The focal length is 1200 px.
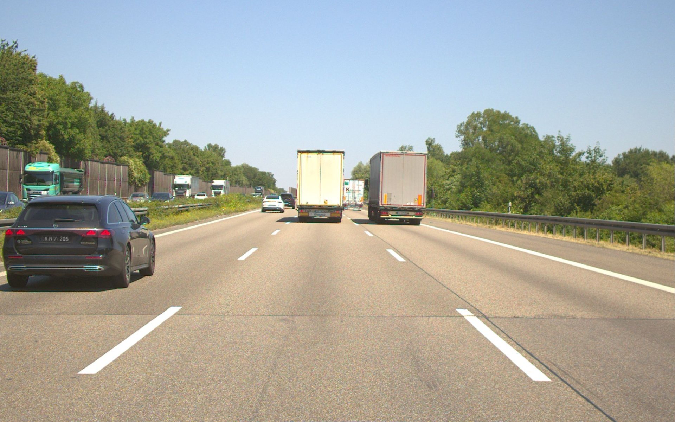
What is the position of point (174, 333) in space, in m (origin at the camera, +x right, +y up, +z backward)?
(-1.71, -1.34, -12.88)

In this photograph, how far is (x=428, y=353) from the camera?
37.7ft

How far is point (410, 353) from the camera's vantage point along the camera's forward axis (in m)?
11.6

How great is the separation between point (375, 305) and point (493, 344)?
13.5 ft

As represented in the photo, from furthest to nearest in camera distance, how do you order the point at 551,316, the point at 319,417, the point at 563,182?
the point at 563,182 → the point at 551,316 → the point at 319,417

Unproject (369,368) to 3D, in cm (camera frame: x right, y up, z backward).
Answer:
(30, -140, -1050)

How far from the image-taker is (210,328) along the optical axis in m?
13.5

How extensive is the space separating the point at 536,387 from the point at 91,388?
3.51m

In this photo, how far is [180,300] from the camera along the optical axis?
16635 mm

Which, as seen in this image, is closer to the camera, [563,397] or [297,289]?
[563,397]

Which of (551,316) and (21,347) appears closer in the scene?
(21,347)

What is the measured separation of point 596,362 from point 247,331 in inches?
156

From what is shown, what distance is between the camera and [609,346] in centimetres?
1227

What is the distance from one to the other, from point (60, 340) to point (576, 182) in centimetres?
6165

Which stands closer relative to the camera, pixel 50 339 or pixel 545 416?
pixel 545 416

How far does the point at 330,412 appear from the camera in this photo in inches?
336

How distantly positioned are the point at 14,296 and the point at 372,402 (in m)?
9.73

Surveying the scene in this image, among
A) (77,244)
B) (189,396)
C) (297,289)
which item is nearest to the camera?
(189,396)

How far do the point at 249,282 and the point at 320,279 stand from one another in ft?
4.11

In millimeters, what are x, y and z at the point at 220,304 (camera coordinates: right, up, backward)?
(-1537, -1302, -16144)

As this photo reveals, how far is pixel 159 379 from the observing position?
9764 mm

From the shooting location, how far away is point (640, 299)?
1754cm

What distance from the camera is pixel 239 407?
8606mm
